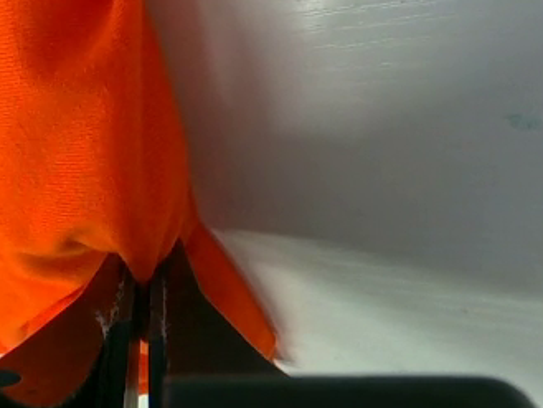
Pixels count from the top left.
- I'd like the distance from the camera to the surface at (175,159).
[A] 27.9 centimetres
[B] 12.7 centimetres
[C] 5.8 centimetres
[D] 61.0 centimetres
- [B]
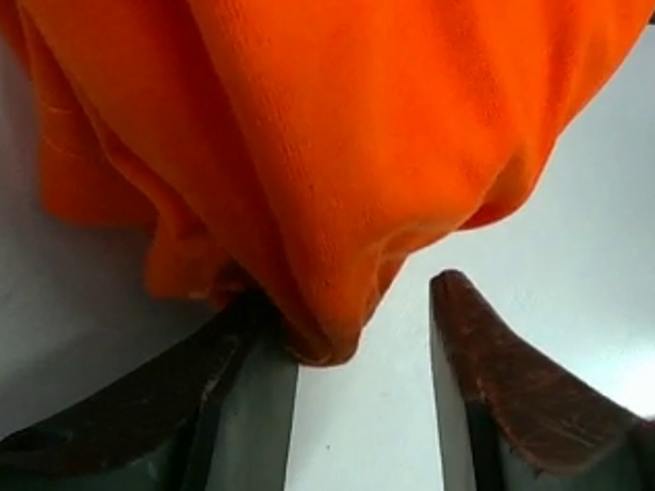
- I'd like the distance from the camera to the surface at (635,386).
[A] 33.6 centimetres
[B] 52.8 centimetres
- [A]
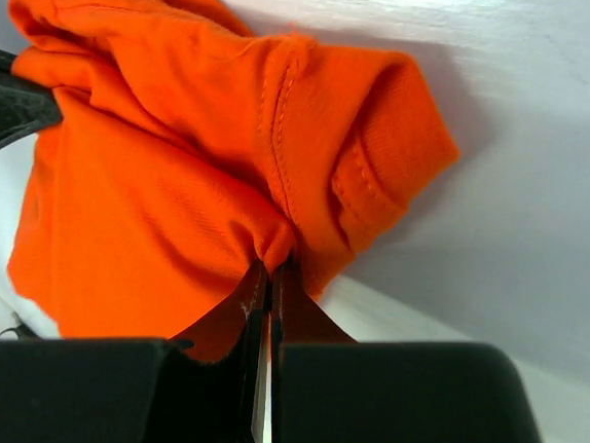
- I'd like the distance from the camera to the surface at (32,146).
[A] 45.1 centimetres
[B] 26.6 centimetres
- [B]
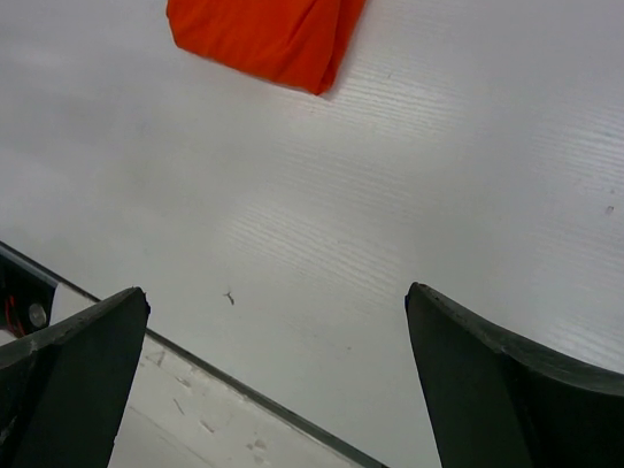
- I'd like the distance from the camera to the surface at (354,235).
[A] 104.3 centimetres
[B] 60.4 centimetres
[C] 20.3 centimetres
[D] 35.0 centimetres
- [D]
